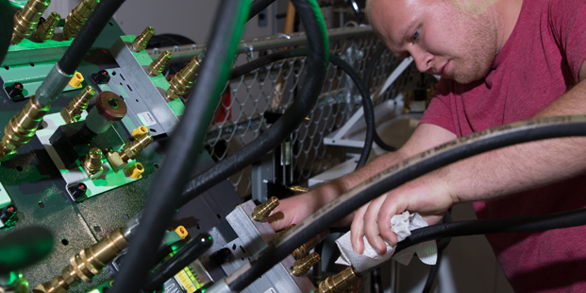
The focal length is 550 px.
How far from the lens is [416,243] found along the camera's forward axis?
27.7 inches

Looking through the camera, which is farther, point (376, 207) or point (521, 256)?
point (521, 256)

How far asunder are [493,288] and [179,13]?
5.53 feet

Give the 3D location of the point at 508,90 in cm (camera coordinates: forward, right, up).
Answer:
(105, 41, 11)

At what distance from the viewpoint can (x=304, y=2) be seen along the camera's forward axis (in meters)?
0.40

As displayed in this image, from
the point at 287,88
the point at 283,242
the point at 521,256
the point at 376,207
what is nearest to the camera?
the point at 283,242

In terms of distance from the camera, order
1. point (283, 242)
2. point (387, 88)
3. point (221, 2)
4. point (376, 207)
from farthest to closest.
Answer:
point (387, 88) > point (376, 207) > point (283, 242) > point (221, 2)

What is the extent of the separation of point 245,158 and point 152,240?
182 millimetres

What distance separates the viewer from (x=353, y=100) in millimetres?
2018

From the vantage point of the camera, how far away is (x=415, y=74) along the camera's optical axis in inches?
104

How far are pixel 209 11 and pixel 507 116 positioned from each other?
5.99 feet

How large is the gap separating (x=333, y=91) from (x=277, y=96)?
0.25m

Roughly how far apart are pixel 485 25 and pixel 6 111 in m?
0.83

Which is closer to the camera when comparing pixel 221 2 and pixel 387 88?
pixel 221 2

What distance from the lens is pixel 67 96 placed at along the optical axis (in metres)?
0.73

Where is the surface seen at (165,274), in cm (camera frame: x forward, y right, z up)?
(51, -12, -12)

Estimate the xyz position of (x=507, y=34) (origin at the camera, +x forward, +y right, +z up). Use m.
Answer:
(1.06, 0.41, 0.21)

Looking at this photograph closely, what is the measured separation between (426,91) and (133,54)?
1663 millimetres

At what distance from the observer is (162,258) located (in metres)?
0.60

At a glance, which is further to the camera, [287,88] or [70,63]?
[287,88]

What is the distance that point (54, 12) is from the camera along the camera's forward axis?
28.3 inches

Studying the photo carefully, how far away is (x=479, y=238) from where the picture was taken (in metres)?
1.80

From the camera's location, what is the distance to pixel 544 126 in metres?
0.42
